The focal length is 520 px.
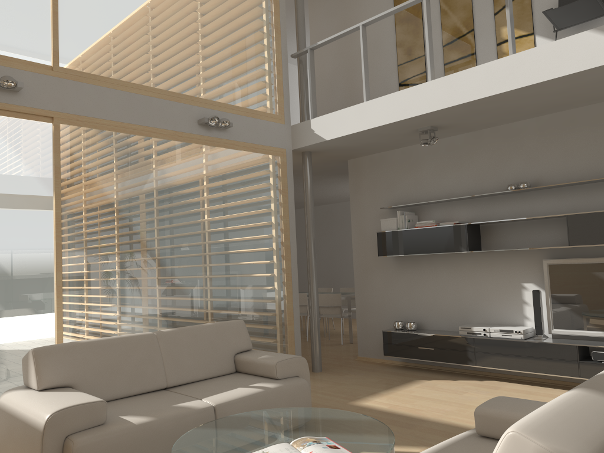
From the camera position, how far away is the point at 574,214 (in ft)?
15.8

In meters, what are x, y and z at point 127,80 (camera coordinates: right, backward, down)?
(-1.64, -4.93, -1.37)

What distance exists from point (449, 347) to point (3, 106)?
4.84 m

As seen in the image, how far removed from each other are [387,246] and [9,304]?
13.1 ft

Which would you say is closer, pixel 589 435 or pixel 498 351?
pixel 589 435

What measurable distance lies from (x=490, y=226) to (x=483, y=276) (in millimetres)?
557

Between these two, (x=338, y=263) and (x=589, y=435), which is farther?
(x=338, y=263)

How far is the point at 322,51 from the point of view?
24.8 ft

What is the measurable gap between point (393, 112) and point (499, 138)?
1.27 m

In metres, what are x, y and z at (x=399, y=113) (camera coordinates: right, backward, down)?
(0.98, -5.26, -1.14)

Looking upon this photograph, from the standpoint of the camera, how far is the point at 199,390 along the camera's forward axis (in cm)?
383

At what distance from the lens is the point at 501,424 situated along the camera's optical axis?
8.14 feet

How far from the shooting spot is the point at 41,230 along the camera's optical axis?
430 cm

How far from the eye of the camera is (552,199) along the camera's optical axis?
5.24 metres

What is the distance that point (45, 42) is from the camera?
4.45 m

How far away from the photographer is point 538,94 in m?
4.59

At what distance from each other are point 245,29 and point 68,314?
364 centimetres

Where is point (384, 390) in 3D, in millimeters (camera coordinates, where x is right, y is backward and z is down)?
(833, -5294, 1657)

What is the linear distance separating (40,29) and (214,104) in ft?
5.82

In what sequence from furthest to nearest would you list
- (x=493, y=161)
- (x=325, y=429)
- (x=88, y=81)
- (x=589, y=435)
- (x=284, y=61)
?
(x=284, y=61) → (x=493, y=161) → (x=88, y=81) → (x=325, y=429) → (x=589, y=435)

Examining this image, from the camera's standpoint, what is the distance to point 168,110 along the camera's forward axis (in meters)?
5.21

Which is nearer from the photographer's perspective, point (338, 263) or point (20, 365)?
point (20, 365)

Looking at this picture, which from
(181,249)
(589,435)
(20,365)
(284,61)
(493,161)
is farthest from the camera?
(284,61)
